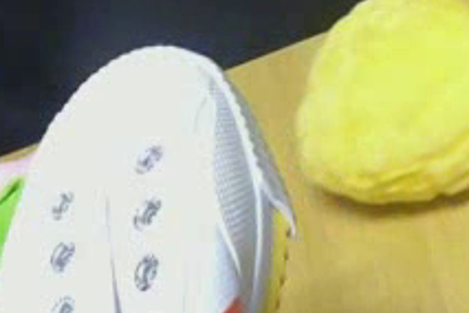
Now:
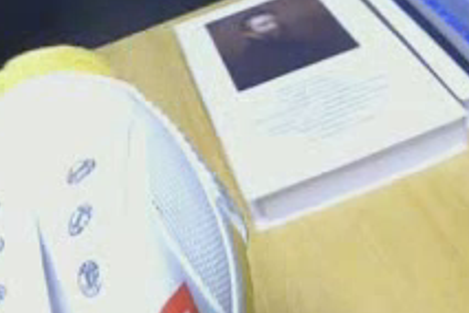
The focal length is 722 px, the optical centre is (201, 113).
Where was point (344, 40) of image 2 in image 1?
out of view
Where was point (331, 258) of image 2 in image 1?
out of view
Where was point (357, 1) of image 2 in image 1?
out of view
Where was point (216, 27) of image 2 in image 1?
out of view
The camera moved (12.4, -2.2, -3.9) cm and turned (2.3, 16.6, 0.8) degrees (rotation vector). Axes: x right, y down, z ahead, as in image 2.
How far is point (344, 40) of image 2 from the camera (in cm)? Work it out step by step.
Match in image 1: out of view, so can't triangulate
Estimated depth ≈ 57.9 cm
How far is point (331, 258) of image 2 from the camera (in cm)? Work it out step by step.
Match in image 1: out of view, so can't triangulate
Estimated depth ≈ 44.4 cm
